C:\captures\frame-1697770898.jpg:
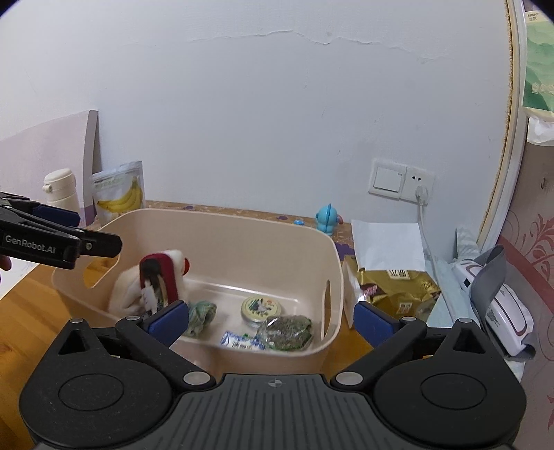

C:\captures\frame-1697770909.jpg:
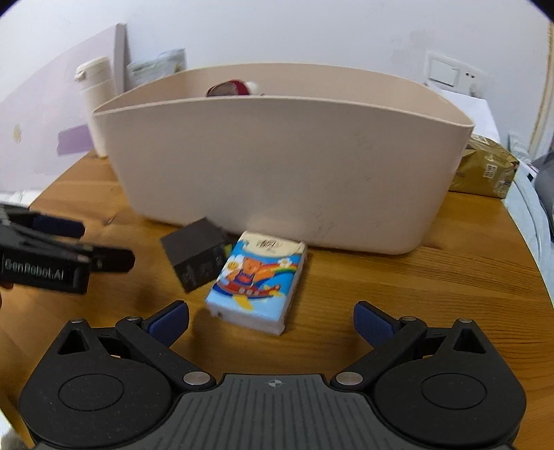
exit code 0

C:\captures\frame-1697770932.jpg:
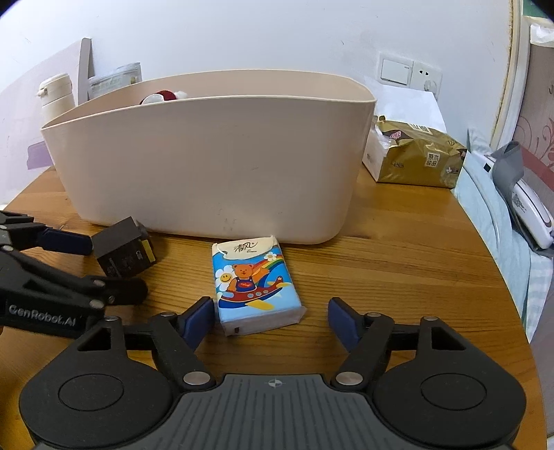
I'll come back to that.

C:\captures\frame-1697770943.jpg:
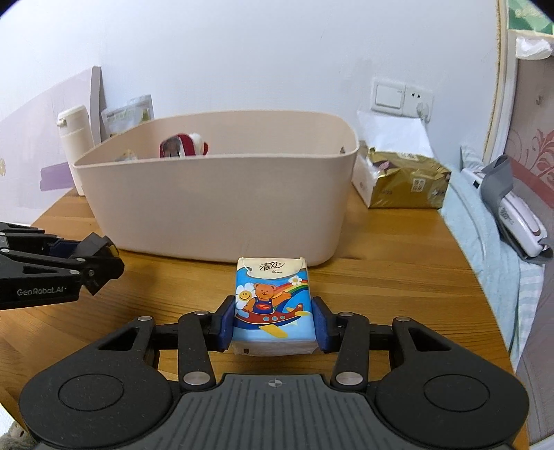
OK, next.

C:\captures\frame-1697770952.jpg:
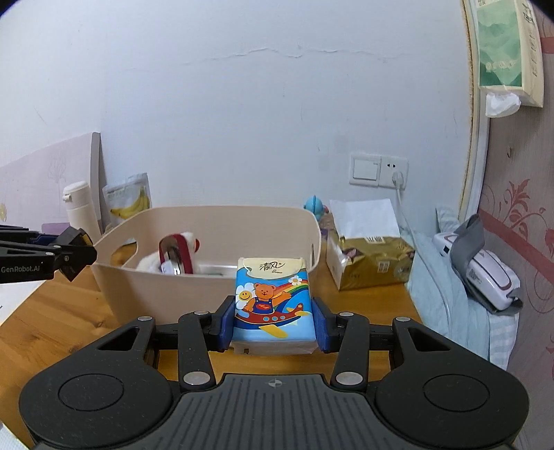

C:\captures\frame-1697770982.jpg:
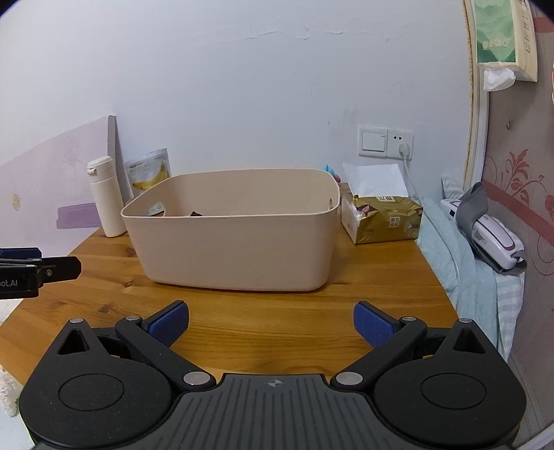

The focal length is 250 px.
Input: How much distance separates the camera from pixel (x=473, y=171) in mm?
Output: Approx. 641 mm
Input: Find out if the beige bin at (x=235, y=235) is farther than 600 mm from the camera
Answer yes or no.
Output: No
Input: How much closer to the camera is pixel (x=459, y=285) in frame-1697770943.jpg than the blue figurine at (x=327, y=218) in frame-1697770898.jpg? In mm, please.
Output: 325 mm
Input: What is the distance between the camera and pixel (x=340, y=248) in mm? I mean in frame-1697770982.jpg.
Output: Approx. 437 mm
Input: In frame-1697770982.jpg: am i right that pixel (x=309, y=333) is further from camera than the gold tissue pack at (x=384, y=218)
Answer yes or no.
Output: No
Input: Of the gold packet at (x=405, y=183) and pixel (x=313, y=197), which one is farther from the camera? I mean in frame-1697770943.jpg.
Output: The gold packet at (x=405, y=183)
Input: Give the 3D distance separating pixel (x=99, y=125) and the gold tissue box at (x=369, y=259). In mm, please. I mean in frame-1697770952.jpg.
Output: Approx. 889 mm
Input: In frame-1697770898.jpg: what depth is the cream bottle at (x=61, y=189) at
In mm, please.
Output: Approx. 332 mm
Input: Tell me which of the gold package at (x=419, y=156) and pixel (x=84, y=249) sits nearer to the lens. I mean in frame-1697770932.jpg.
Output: Pixel (x=84, y=249)
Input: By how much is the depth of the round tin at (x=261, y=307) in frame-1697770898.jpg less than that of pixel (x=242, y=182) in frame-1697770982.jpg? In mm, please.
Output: 129 mm
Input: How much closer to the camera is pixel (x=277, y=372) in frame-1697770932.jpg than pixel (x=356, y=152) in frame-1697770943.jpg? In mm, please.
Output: 46 mm
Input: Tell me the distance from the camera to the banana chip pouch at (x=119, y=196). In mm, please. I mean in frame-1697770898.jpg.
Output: Approx. 471 mm
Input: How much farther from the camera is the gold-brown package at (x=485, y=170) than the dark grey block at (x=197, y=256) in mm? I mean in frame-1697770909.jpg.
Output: Approx. 71 mm
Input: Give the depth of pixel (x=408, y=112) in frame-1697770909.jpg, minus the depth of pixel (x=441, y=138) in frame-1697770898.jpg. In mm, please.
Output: -408 mm
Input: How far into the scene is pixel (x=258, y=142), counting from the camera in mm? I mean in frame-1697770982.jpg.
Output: Approx. 724 mm
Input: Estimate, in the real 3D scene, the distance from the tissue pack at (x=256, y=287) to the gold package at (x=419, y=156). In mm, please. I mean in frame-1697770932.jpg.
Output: Approx. 256 mm
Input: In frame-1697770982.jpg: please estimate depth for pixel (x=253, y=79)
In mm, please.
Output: Approx. 629 mm
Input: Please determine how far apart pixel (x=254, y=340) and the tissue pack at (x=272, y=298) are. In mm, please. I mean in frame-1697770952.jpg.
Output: Approx. 25 mm
